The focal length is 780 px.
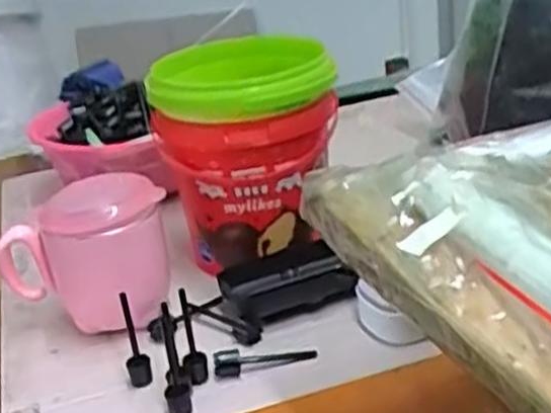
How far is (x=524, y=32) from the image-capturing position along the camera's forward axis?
434 millimetres

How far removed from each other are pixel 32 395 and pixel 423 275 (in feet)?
1.000

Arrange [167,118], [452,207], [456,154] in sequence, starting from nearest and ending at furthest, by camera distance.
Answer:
1. [452,207]
2. [456,154]
3. [167,118]

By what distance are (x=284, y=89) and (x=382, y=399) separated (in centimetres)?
20.5

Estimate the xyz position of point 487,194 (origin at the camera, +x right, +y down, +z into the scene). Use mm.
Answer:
(81, -4, 301)

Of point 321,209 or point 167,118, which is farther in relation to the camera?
point 167,118

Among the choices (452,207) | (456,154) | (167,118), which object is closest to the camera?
(452,207)

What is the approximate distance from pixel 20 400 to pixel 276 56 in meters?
0.318

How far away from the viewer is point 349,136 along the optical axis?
0.825 metres

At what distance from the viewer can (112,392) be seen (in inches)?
18.81

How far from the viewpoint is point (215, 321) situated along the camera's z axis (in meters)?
0.529

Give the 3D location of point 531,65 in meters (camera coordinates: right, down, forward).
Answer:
(0.144, -0.080, 0.446)

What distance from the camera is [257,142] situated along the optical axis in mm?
514

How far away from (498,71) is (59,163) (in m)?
0.443

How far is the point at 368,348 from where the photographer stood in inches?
19.47

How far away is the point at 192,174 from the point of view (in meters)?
0.544

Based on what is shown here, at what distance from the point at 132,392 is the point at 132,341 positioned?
0.058 metres

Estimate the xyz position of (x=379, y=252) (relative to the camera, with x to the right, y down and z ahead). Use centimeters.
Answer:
(4.0, 1.8, 30.1)

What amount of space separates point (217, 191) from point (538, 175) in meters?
0.258

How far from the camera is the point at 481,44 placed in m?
0.456

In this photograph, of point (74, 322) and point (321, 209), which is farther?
point (74, 322)

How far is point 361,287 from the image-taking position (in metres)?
0.497
